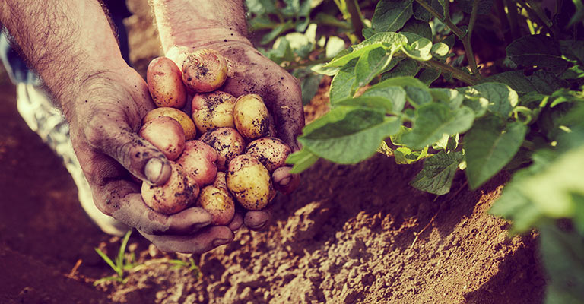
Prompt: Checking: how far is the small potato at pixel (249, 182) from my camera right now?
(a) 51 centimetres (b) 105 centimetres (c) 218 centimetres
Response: (a)

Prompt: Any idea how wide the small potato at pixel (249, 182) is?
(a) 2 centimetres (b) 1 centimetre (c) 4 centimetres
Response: (c)

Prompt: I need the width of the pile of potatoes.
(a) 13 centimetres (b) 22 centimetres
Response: (a)

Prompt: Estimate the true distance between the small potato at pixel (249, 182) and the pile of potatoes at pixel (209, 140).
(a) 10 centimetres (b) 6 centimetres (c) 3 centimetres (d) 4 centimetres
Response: (b)

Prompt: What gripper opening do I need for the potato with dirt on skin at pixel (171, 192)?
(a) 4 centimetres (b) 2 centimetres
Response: (a)

